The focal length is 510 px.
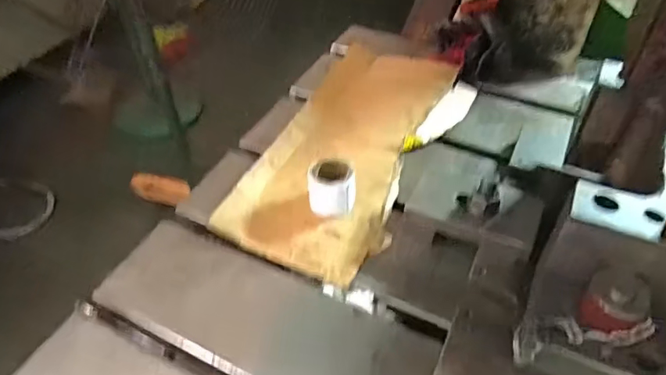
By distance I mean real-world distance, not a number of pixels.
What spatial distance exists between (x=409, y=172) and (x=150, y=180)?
5.478 ft

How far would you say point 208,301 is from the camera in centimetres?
57.2

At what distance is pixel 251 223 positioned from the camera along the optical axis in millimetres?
651

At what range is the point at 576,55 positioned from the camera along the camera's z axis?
82.4cm

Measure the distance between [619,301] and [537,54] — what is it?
0.57 meters

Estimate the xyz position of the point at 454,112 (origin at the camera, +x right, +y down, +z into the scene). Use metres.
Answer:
(0.190, -0.118, 0.788)

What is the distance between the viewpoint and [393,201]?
2.219 feet

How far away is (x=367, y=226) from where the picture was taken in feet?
2.12

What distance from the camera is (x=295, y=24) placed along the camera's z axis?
217.6 cm

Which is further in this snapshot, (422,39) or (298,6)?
(298,6)

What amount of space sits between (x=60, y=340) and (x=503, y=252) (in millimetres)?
497

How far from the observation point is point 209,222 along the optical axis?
643 mm

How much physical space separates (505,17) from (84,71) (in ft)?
7.03

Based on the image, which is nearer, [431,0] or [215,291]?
[215,291]

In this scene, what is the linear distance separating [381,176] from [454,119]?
165 millimetres

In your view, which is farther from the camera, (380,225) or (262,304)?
(380,225)

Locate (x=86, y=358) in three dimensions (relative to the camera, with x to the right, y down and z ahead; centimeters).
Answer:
(-25.3, 17.6, 51.8)

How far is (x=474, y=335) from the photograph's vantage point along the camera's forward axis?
1.678 feet

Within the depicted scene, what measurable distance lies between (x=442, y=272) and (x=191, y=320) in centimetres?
29.5

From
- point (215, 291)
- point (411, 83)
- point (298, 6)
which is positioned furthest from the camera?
point (298, 6)

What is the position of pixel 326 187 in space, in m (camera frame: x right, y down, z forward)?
(-0.008, 0.000, 0.638)

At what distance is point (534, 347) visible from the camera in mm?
414

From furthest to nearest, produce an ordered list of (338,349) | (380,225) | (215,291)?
(380,225), (215,291), (338,349)
